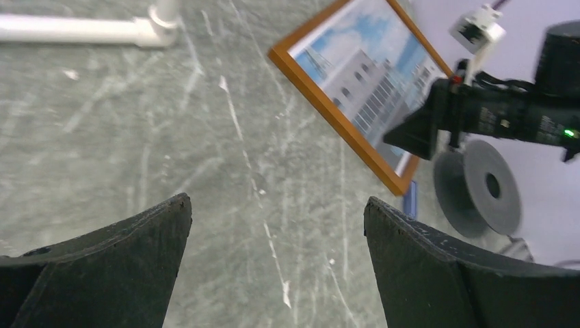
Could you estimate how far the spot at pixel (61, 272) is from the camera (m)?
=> 0.064
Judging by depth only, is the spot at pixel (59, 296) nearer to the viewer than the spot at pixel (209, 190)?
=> Yep
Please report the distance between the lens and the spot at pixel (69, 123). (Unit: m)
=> 0.310
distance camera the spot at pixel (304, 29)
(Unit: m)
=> 0.519
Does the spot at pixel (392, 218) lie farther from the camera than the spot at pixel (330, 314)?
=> Nope
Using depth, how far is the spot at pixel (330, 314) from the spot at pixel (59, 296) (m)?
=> 0.388
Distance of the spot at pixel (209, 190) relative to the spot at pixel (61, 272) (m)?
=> 0.304
